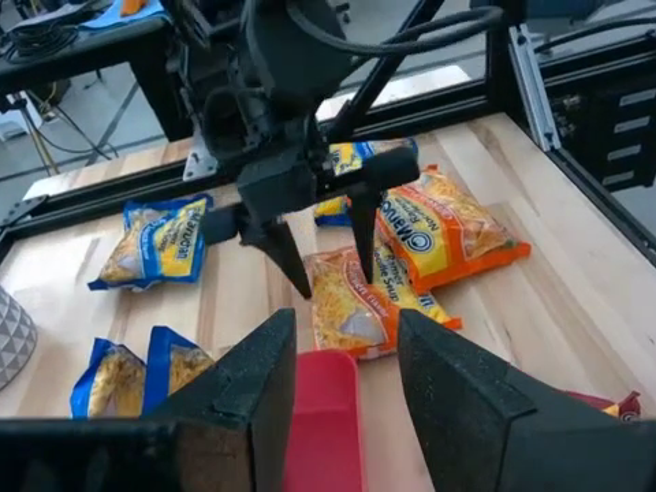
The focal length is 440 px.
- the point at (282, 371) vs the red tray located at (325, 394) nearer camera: The point at (282, 371).
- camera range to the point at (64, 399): 40 cm.
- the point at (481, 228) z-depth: 40 cm.
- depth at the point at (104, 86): 384 cm.
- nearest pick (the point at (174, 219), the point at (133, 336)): The point at (133, 336).
